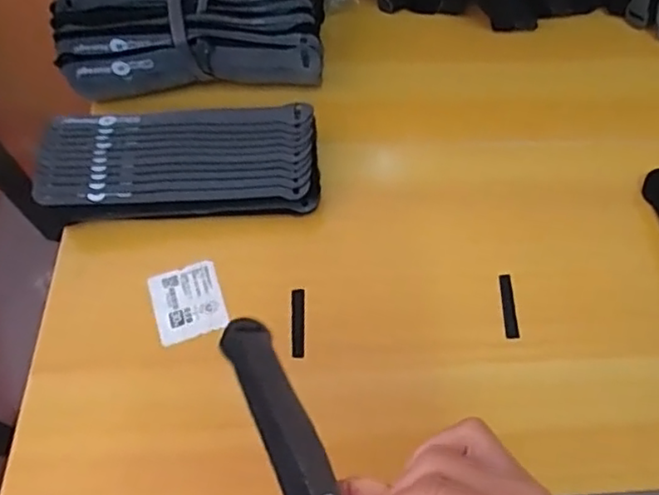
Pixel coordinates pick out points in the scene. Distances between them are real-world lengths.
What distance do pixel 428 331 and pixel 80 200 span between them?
0.279 meters

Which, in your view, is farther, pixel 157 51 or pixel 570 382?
pixel 157 51

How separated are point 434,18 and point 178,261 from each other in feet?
1.155

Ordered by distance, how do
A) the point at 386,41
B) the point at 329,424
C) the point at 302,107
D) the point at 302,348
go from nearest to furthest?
the point at 329,424
the point at 302,348
the point at 302,107
the point at 386,41

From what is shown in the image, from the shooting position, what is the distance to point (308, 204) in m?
0.493

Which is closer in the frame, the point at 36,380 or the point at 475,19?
the point at 36,380

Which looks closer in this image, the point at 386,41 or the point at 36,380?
the point at 36,380

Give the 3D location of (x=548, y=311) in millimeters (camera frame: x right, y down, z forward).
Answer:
(171, 50, 454)

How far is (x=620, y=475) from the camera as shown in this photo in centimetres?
39.5

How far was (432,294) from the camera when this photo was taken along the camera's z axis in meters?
0.471

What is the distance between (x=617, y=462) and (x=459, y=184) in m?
0.259

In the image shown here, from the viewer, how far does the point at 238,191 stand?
0.497 m

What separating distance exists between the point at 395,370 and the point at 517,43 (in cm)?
36.4

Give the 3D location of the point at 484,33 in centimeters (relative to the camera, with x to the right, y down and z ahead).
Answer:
(15.7, -21.8, 60.5)

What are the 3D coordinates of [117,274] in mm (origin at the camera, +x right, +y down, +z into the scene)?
(-159, 21, 495)

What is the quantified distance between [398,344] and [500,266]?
0.107 metres

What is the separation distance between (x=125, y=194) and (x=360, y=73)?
0.242 metres

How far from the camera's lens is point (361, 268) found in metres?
0.490

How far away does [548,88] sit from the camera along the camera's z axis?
56.9cm

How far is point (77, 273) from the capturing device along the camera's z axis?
19.50 inches

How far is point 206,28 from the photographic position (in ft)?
1.694

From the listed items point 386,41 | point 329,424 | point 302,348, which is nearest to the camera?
point 329,424

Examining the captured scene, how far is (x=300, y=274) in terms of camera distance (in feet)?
1.598
